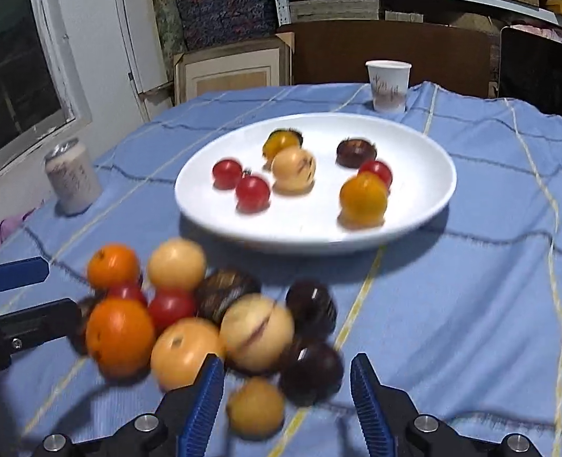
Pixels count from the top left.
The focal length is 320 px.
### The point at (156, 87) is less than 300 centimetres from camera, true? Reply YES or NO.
YES.

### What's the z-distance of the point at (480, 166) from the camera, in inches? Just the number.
12.9

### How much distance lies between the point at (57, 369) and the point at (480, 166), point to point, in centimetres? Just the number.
46.2

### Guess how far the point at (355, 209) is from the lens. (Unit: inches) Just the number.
9.0

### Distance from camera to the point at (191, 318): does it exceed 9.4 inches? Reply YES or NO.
NO.

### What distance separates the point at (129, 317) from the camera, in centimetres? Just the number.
16.8

